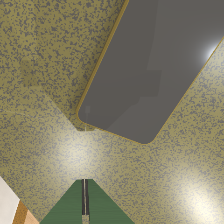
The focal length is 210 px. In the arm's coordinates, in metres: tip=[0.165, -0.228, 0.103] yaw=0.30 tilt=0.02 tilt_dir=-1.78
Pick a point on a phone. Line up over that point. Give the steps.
Phone: at (150, 64)
Going straight down, the gripper lands at: (84, 153)
Error right in the picture ≈ 0.049 m
Error up in the picture ≈ 0.083 m
Picture right, in the arm's axes = (cos(yaw), sin(yaw)) = (cos(0.30), sin(0.30)) = (0.955, 0.296)
Picture up, in the arm's axes = (-sin(yaw), cos(yaw)) = (-0.296, 0.955)
Move = error right × picture right + error up × picture up = 0.049 × (0.955, 0.296) + 0.083 × (-0.296, 0.955) = (0.022, 0.094) m
Goal = tip + move = (0.165, -0.228) + (0.022, 0.094) = (0.187, -0.134) m
Length of the move = √(0.022² + 0.094²) = 0.097 m
Already lined up (within 0.02 m)? 0.097 ≥ 0.02, so no
